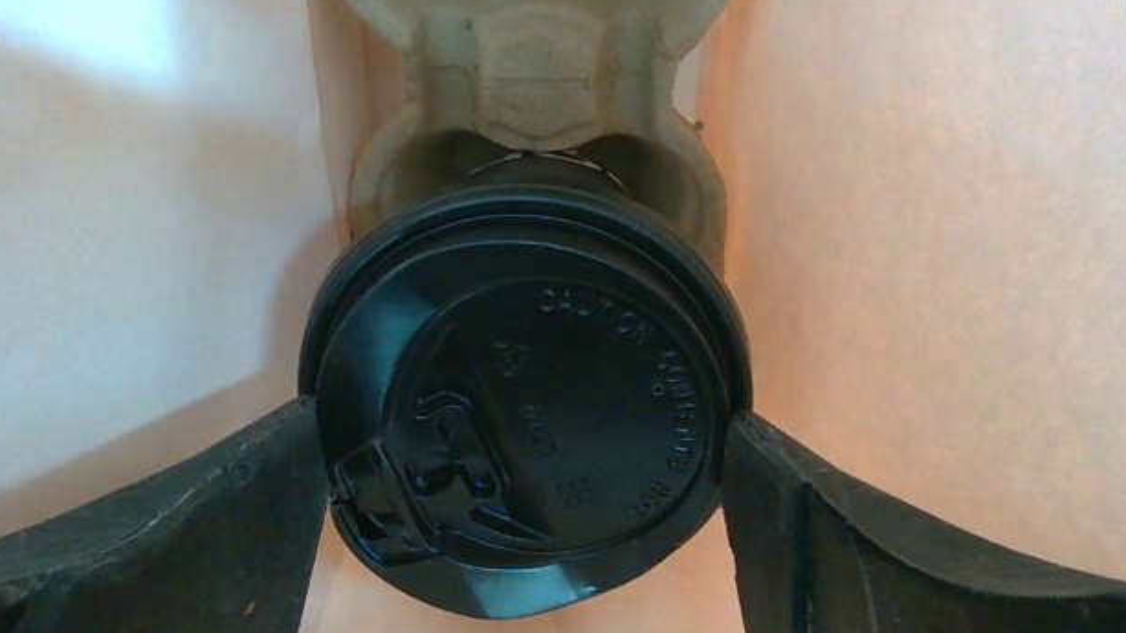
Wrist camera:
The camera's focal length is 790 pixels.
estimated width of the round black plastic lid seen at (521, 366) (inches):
3
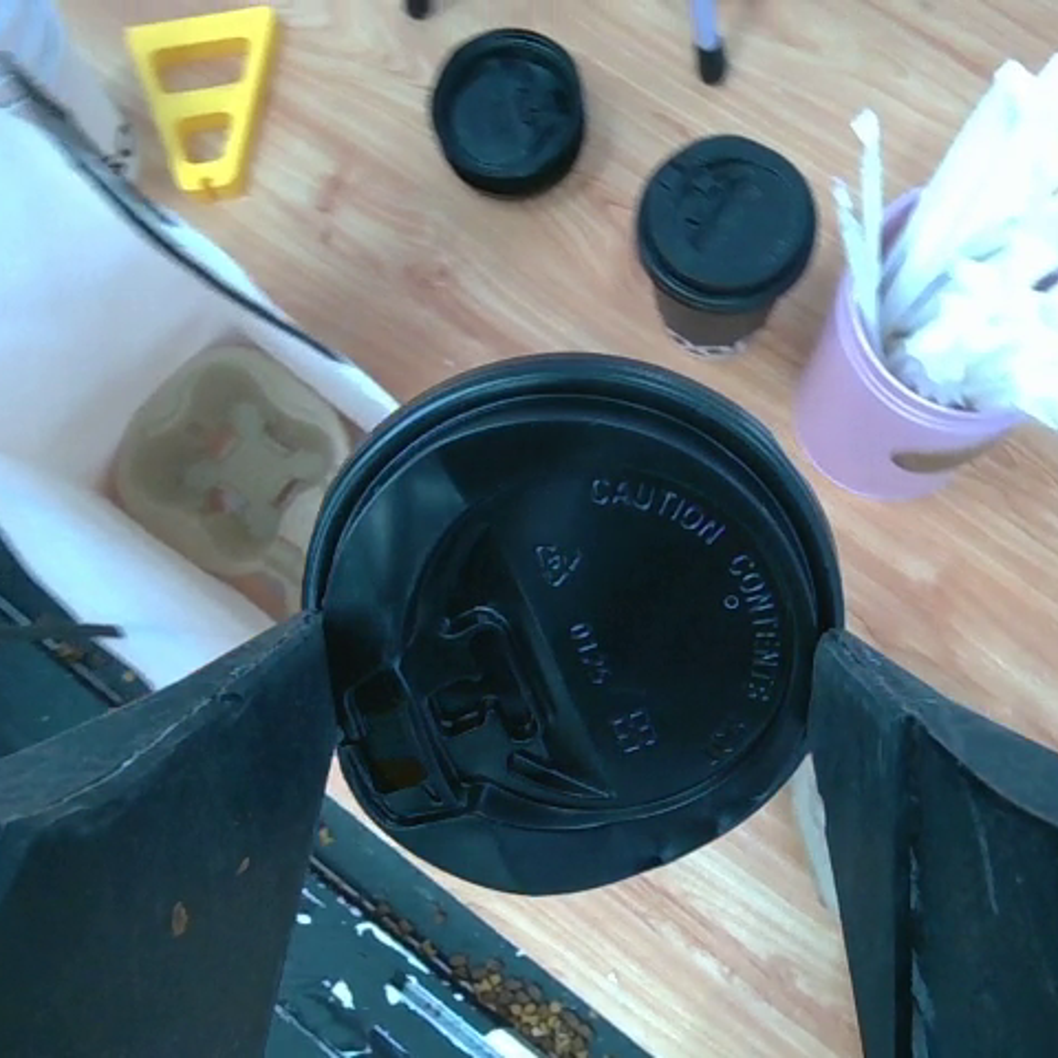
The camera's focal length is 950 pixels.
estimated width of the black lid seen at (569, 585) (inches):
3
